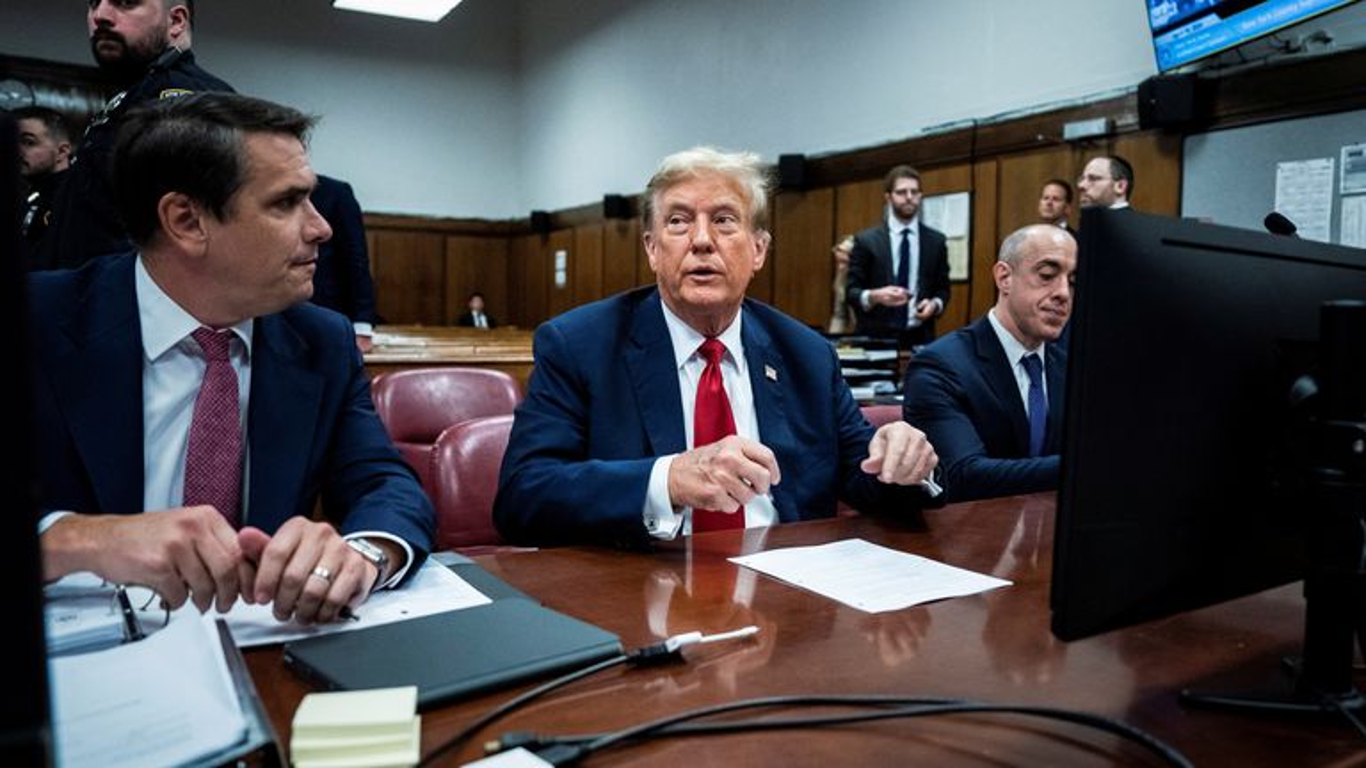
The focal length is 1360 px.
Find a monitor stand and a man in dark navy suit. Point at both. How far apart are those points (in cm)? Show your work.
Monitor stand: pixel (1327, 532), depth ≈ 109.3 cm
Man in dark navy suit: pixel (214, 384), depth ≈ 159.6 cm
Offset across the image ≈ 107.4 cm
Depth offset = 159.6 − 109.3 = 50.3 cm
Total distance = √(offset across the image² + depth offset²) = √(107.4² + 50.3²) = 118.6 cm
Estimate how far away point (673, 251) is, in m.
1.96
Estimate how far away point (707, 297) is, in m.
1.93
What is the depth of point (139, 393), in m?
1.55
